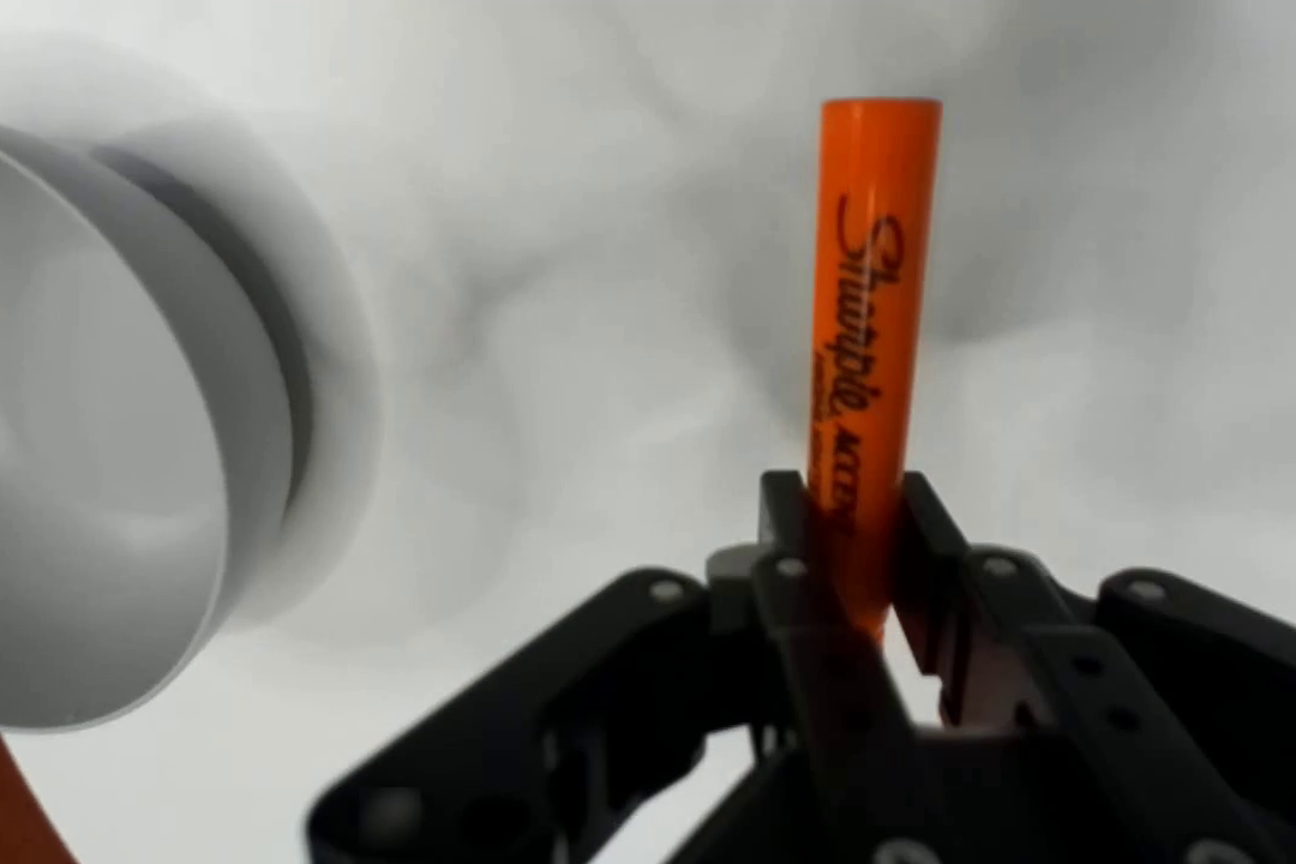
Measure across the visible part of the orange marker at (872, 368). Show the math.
True size ≈ 1.6 cm
Edges: (812, 363), (912, 372)
Size in pixels = √((912 - 812)² + (372 - 363)²) = 100 px
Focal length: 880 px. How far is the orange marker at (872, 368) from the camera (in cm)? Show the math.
Distance from the camera = focal length × true size / size in pixels = 880 × 1.6 / 100 = 14.1 cm
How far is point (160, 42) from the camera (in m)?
0.253
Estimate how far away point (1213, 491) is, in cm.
23.3
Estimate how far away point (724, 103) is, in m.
0.226
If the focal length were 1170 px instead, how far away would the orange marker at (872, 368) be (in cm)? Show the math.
Distance from the camera = focal length × true size / size in pixels = 1170 × 1.6 / 100 = 18.7 cm
